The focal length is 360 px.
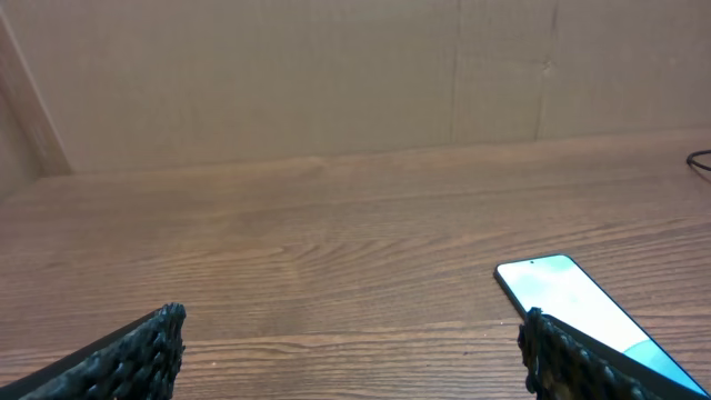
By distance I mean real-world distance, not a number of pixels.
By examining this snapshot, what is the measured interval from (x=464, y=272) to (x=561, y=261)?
9.2cm

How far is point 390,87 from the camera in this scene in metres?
0.559

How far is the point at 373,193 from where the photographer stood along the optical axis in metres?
0.489

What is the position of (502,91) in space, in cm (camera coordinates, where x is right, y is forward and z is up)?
(23.1, 56.8, 17.3)

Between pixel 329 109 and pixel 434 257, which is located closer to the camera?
pixel 434 257

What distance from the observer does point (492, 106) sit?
1.901 feet

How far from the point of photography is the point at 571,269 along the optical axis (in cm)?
33.1

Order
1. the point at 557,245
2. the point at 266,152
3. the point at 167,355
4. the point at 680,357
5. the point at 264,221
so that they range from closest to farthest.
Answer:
1. the point at 167,355
2. the point at 680,357
3. the point at 557,245
4. the point at 264,221
5. the point at 266,152

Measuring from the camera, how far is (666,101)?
58.6 centimetres

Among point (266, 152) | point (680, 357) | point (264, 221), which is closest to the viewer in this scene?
point (680, 357)

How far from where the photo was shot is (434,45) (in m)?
0.533

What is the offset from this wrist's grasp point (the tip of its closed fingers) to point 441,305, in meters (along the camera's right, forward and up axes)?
(0.075, 0.219, -0.057)

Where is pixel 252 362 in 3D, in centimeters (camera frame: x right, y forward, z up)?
(-8.0, 27.8, -12.5)

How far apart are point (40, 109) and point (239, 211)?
382 mm

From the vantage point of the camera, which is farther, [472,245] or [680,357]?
[472,245]

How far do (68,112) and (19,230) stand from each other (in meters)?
0.195

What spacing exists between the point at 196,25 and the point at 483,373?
55.1 cm

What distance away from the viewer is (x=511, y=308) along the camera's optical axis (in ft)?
0.999

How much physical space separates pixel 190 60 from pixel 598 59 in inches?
24.33

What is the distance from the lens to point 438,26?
1.709 ft

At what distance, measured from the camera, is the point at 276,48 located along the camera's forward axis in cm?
52.7

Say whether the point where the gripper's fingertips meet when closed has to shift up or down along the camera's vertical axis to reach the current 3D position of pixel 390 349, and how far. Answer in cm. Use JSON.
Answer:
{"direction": "down", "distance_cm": 8.1}

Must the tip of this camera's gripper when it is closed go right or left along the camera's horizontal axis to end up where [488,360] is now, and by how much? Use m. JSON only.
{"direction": "right", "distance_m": 0.098}

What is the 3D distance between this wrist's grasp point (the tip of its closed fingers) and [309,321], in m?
0.229

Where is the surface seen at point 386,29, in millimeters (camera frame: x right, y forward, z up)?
(43, 520, 248)

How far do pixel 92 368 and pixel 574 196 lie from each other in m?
0.496

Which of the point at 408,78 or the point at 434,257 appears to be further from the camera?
the point at 408,78
